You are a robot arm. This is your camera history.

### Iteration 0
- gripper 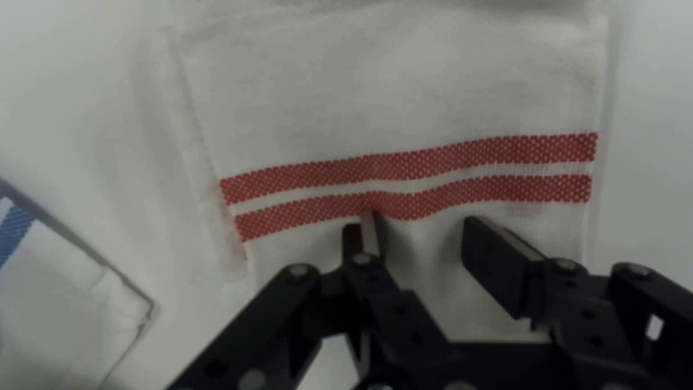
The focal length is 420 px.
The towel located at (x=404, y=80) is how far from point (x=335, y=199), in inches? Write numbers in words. two inches
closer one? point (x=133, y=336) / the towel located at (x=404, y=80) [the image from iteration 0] the towel located at (x=404, y=80)
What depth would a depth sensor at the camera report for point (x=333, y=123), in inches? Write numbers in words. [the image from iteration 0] seven inches

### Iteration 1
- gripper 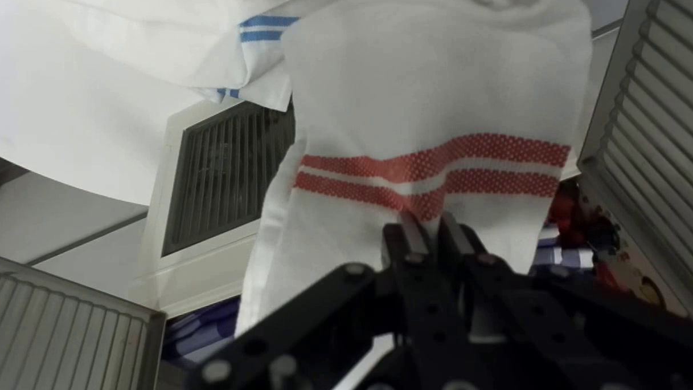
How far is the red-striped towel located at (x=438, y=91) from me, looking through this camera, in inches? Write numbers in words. seven inches

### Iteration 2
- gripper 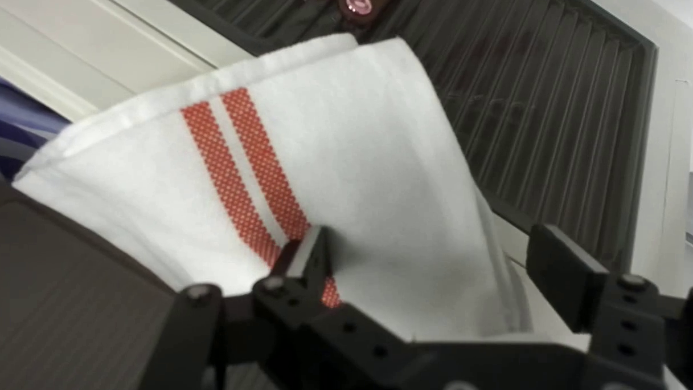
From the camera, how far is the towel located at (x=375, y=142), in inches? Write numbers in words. seven inches
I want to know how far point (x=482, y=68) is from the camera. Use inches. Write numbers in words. ten inches
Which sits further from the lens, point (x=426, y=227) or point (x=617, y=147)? point (x=617, y=147)

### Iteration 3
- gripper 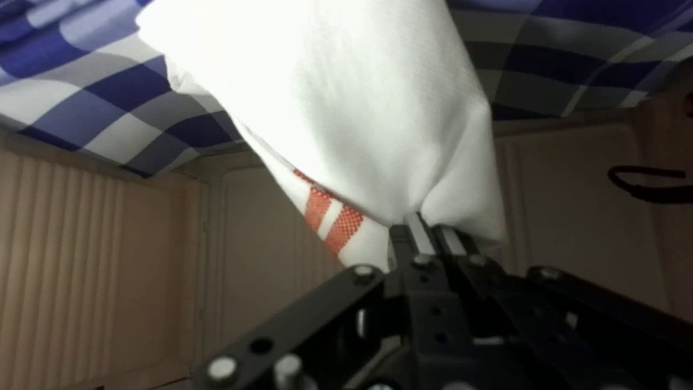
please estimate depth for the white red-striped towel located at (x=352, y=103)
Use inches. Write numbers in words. six inches

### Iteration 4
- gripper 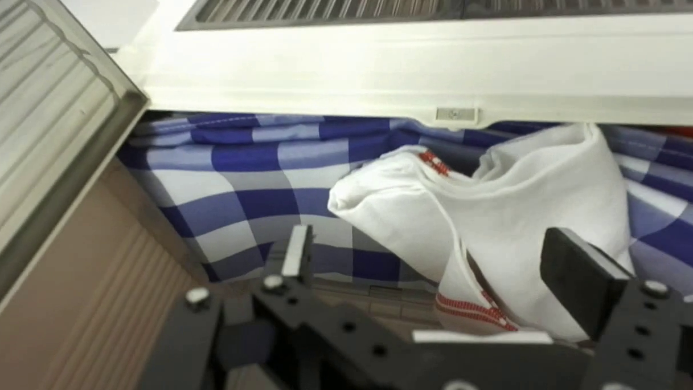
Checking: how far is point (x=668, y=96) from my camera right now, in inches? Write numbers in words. seven inches
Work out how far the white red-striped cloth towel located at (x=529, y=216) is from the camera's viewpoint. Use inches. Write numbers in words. nine inches
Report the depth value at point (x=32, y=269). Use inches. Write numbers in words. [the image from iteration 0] seven inches
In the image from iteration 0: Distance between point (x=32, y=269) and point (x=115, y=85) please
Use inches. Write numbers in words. four inches
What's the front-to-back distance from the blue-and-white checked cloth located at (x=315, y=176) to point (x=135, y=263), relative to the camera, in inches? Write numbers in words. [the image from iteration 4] two inches
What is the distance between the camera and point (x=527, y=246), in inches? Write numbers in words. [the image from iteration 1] seven inches
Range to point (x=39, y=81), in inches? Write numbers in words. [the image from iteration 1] twenty-one inches
